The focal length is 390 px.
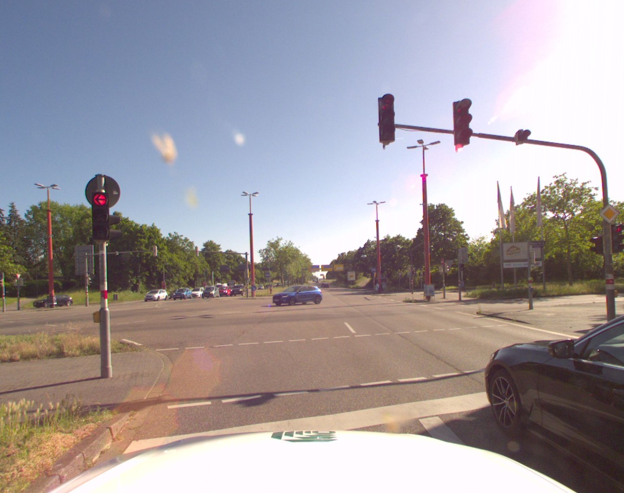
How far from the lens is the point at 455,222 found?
66.2 metres

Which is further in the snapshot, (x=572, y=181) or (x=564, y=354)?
(x=572, y=181)

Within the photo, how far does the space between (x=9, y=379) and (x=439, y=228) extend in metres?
64.2

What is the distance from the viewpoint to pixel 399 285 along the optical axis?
7617 centimetres

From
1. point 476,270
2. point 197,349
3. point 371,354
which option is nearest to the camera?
point 371,354

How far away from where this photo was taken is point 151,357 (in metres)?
8.39

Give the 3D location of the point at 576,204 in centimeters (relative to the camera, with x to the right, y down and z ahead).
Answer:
(2392, -359, 3691)

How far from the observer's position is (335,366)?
717cm

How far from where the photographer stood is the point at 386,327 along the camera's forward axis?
13469 millimetres

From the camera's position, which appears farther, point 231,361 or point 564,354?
point 231,361

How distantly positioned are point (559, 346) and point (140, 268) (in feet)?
239

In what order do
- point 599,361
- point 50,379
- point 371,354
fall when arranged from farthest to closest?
point 371,354 → point 50,379 → point 599,361

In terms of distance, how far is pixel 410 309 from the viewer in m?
21.7

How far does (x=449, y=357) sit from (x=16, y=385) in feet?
25.8

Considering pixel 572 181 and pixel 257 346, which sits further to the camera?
pixel 572 181

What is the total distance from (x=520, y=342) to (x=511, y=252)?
113 feet

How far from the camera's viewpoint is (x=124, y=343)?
9.75 metres

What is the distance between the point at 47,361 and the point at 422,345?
8.66m

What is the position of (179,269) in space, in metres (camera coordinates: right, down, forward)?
(-25.95, 4.65, 75.69)

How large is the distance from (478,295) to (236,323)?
25470 millimetres

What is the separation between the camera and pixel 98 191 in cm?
664

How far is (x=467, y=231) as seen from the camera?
67085 millimetres

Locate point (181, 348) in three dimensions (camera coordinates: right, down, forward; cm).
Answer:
(-333, 258, 971)
